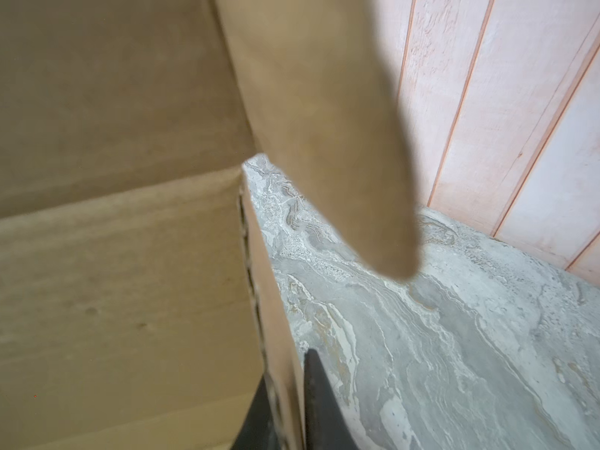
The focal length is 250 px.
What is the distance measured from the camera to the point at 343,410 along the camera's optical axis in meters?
0.202

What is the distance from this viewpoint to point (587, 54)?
18.7 cm

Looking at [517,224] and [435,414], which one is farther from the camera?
[517,224]

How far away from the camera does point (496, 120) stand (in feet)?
0.803

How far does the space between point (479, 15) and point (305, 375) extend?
0.970 ft

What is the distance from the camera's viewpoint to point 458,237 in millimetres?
297

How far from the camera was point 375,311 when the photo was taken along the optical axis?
0.251m

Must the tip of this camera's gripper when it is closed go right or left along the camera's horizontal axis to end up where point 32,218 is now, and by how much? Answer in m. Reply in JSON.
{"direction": "left", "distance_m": 0.062}

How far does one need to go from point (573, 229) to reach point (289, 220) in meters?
0.291

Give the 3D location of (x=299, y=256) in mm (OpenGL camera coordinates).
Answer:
(-1, -36, -308)

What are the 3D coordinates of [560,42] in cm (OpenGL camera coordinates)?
(19.5, 12.8, -19.4)

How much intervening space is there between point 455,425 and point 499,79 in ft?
0.882

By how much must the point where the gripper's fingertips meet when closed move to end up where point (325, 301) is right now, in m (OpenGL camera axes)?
(0.029, -0.026, -0.170)

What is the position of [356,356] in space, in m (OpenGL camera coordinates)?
(0.049, -0.108, -0.226)

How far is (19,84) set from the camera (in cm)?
4.4

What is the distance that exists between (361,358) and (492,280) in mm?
153

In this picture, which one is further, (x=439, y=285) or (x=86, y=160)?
(x=439, y=285)

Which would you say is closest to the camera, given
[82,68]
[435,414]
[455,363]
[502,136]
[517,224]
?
[82,68]

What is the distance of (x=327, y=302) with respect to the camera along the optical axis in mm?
264

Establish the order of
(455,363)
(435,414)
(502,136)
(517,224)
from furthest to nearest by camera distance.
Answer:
(517,224), (502,136), (455,363), (435,414)

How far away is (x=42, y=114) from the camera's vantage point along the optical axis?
47 mm

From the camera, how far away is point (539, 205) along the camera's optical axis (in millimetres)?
253

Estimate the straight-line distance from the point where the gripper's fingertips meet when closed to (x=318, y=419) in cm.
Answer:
3.3

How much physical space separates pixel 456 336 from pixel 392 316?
53 mm

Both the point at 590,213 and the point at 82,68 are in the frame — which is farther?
the point at 590,213

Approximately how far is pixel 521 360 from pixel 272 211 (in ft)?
0.975

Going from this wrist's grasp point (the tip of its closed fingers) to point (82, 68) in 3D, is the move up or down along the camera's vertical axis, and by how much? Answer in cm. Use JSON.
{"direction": "up", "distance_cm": 7.5}
